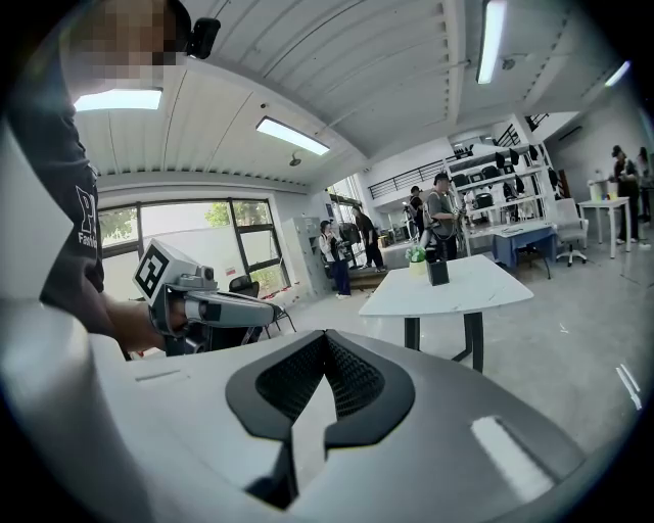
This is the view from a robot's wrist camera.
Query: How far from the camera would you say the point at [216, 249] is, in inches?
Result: 97.4 in
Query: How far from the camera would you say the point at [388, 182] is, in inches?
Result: 210.7 in
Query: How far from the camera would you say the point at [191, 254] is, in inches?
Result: 83.9 in
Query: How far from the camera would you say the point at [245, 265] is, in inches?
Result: 110.3 in
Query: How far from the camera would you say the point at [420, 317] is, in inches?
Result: 20.3 in
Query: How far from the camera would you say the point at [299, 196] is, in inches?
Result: 157.3 in
